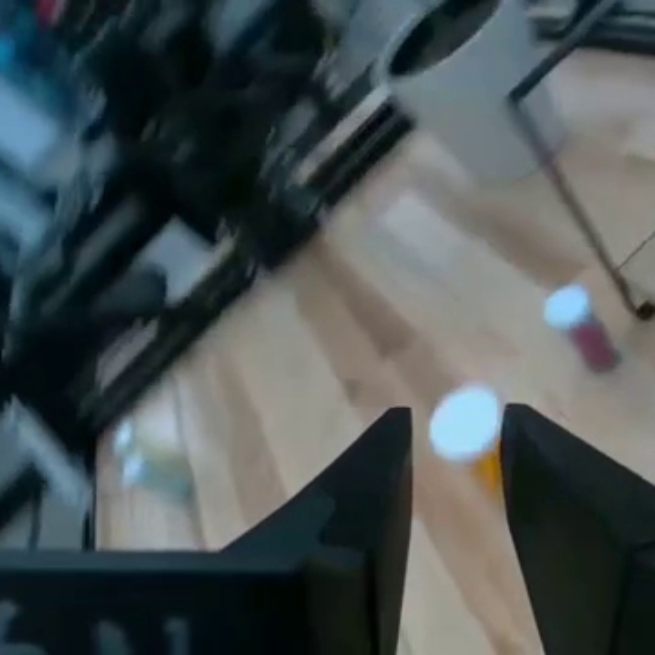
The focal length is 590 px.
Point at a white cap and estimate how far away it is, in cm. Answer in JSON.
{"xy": [570, 302], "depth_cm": 34.7}
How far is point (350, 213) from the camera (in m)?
0.753
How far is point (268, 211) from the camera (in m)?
0.713
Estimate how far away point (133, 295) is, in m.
0.767
